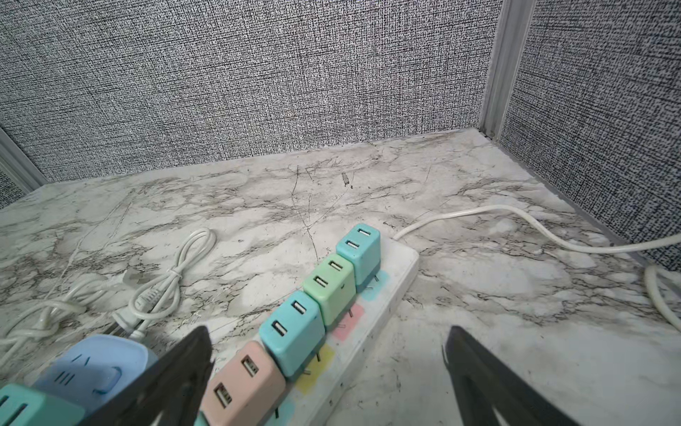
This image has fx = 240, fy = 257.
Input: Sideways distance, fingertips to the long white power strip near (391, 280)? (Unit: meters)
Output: Right: 0.057 meters.
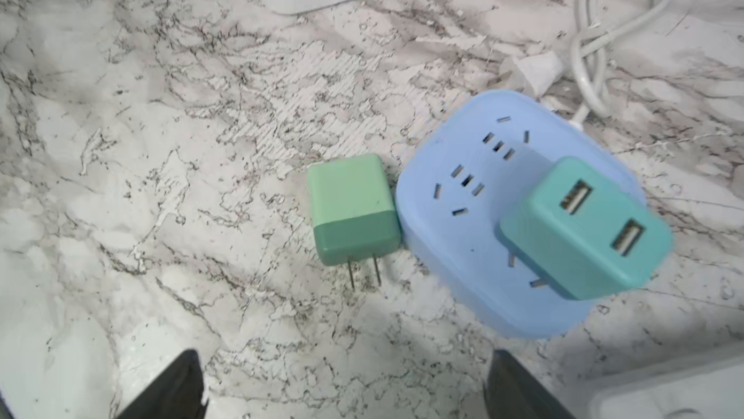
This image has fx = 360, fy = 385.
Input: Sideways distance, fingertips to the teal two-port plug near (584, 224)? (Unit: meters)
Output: Right: 0.076 meters.
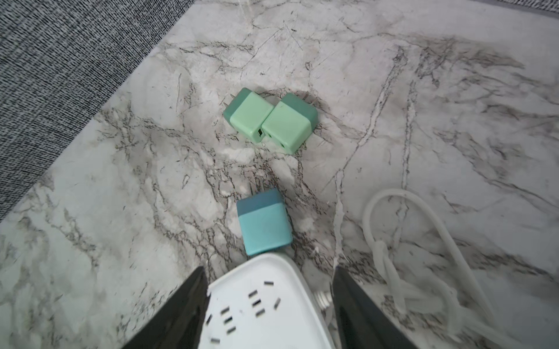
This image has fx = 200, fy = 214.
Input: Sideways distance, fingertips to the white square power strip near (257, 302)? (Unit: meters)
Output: Left: 0.012 meters.
